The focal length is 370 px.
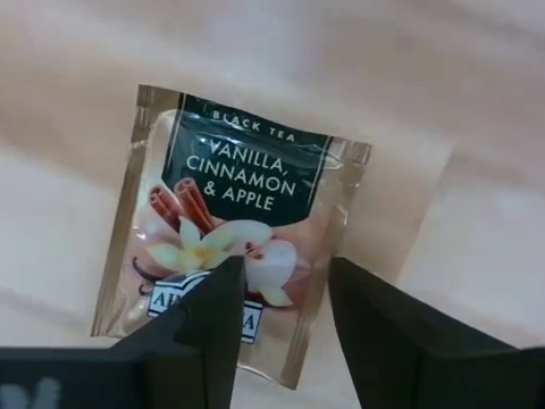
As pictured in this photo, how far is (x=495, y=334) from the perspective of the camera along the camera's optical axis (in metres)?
0.113

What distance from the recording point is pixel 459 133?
0.336ft

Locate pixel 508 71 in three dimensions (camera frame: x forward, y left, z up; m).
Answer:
(0.100, -0.062, 0.035)

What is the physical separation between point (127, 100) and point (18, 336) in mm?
81

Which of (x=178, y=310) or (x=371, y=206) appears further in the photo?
(x=371, y=206)

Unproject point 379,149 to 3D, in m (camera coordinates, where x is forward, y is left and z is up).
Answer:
(0.102, -0.029, 0.015)

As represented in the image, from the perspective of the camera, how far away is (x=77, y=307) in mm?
108

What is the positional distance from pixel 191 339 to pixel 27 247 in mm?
75

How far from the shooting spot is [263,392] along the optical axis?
0.375 feet

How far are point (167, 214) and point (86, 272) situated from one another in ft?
0.110

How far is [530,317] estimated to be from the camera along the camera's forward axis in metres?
0.112

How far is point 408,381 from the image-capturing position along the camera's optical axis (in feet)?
0.212

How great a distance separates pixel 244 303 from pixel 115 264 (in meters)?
0.039

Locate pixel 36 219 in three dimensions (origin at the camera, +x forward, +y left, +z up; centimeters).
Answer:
(10.4, 6.9, -0.4)

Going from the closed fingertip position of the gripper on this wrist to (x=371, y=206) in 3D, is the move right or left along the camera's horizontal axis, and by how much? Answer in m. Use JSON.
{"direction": "right", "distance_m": 0.024}

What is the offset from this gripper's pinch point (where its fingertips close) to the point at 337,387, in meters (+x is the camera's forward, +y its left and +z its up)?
(0.005, -0.016, -0.037)

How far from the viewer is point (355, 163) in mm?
101

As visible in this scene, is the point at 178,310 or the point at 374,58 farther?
the point at 374,58

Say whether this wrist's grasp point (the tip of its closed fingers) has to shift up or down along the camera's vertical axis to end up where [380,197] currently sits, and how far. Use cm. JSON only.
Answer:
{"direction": "up", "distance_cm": 2.1}

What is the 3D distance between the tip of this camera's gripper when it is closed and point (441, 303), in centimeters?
4.6

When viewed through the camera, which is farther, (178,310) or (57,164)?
(57,164)

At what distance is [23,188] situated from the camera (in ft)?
0.335

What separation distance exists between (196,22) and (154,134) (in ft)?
0.102

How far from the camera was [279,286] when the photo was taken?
0.103 m

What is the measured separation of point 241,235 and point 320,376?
52 mm
